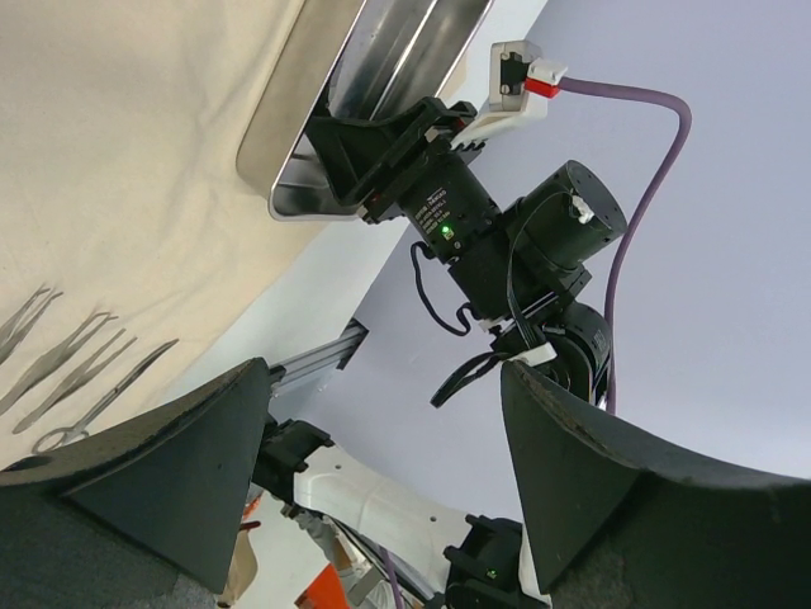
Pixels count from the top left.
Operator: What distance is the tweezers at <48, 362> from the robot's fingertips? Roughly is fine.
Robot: approx 30 cm
